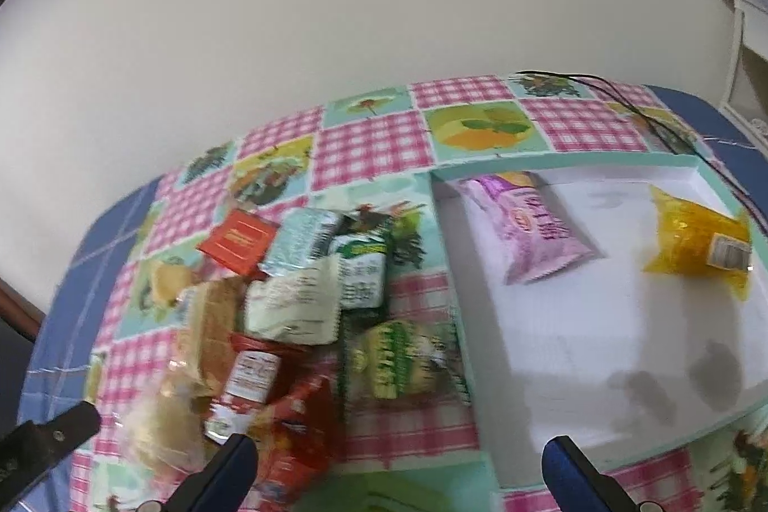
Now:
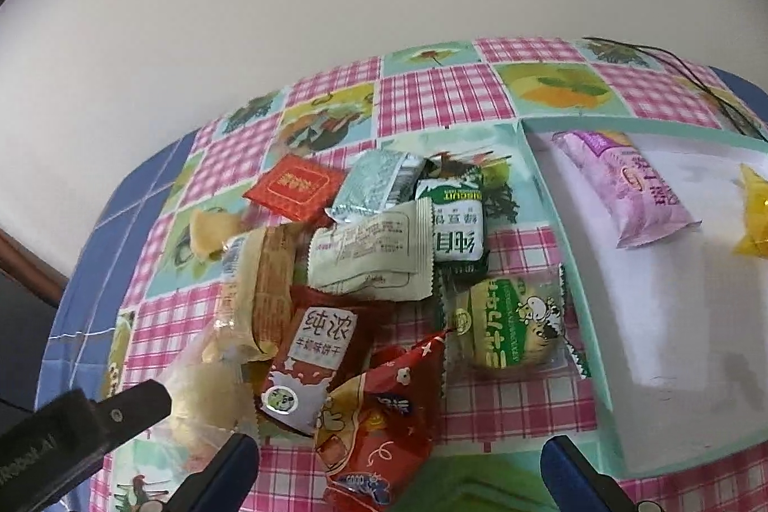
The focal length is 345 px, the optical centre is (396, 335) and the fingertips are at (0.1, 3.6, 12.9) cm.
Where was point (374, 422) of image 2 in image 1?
[282, 443]
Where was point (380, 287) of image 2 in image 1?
[296, 333]
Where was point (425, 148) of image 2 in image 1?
[349, 201]
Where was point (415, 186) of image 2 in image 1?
[331, 242]
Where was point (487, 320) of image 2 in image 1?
[379, 358]
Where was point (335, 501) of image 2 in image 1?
[267, 511]
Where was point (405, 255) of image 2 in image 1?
[317, 306]
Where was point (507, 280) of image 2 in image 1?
[399, 323]
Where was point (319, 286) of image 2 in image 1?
[251, 333]
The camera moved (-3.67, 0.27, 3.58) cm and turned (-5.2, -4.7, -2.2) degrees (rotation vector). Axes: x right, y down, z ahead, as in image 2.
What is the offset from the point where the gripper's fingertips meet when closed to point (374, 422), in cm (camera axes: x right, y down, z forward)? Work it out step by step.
In image 1: (282, 443)
Lens distortion: too large to triangulate
Depth by eye ≈ 13.1 cm
Right of the camera = (x − centre x) × depth / focal length = (374 − 396) × 13.1 / 345 = -0.8 cm
Down from the camera = (y − centre y) × depth / focal length = (422 − 335) × 13.1 / 345 = 3.3 cm
From the fingertips = (right, down, depth) − fingertips = (-0.8, 3.3, 13.1) − (0.1, 3.6, 12.9) = (-0.9, -0.3, 0.2) cm
Between the fingers? yes
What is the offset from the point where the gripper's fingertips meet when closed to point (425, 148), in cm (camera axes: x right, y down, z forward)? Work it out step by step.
In image 1: (349, 201)
Lens distortion: too large to triangulate
Depth by eye ≈ 25.0 cm
Right of the camera ≈ 2.3 cm
Down from the camera ≈ -15.2 cm
From the fingertips = (right, down, depth) − fingertips = (2.3, -15.2, 25.0) − (0.1, 3.6, 12.9) = (2.2, -18.8, 12.1) cm
Between the fingers? no
